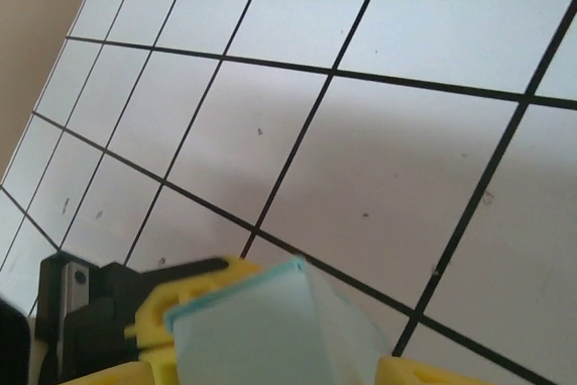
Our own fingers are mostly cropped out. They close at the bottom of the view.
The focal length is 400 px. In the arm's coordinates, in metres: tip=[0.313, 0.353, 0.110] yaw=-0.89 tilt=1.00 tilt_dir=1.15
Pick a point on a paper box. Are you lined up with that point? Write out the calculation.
Paper box: pixel (265, 382)
Where the gripper would land if lowered vertically: (263, 381)
Gap right in the image ≈ 0.005 m
Gap up in the image ≈ 0.000 m
Image right, in the arm's axes = (cos(yaw), sin(yaw)) = (cos(-0.89), sin(-0.89)) = (0.629, -0.777)
Image up, in the arm's axes = (-sin(yaw), cos(yaw)) = (0.777, 0.629)
Move = gap right × image right + gap up × image up = 0.005 × (0.629, -0.777) + 0.000 × (0.777, 0.629) = (0.003, -0.004) m
Goal = tip + move = (0.313, 0.353) + (0.003, -0.004) = (0.316, 0.349) m
Distance to move = √(0.003² + (-0.004)²) = 0.005 m
Lined up (within 0.02 m)? 0.005 < 0.02, so yes
